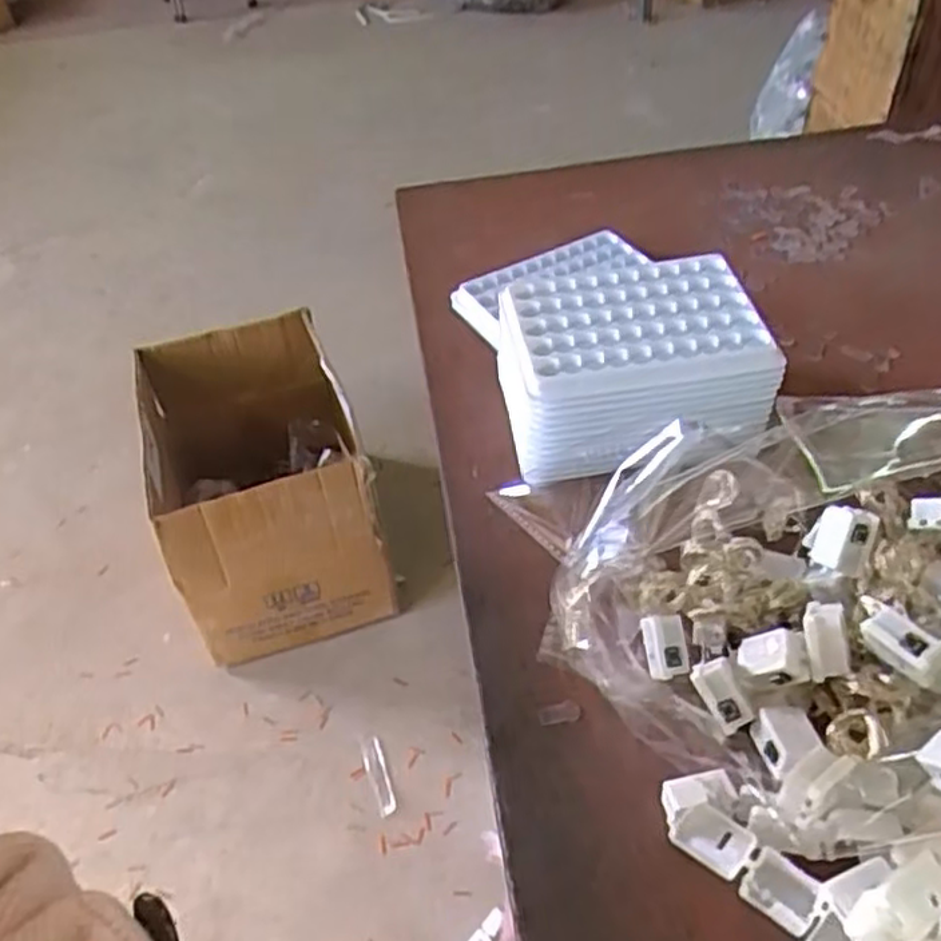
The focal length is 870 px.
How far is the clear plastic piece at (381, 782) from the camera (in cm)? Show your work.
Edges: (368, 738), (389, 816)
True span ≈ 10.4 cm
Span in pixels = √((389 − 368)² + (816 − 738)²) = 81 px
Depth = focal length × true span ÷ span in pixels = 870 × 10.4 ÷ 81 = 111.7 cm
